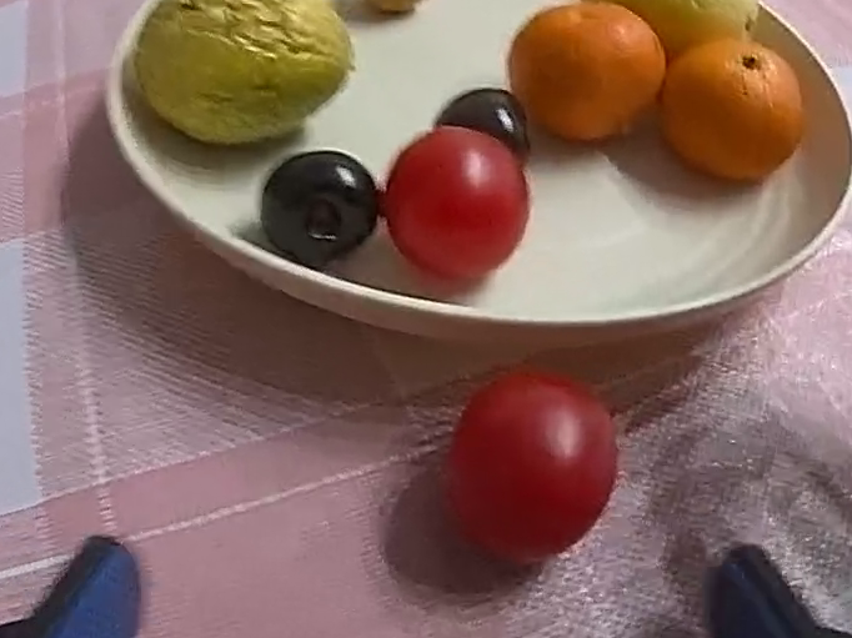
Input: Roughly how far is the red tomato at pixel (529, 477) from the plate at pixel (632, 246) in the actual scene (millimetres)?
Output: 95 mm
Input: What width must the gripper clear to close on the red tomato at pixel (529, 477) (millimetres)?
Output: 32 mm
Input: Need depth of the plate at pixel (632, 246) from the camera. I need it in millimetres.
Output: 208 mm
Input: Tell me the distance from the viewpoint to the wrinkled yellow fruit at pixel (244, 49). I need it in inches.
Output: 7.5 in
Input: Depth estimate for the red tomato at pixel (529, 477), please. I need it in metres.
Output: 0.137 m
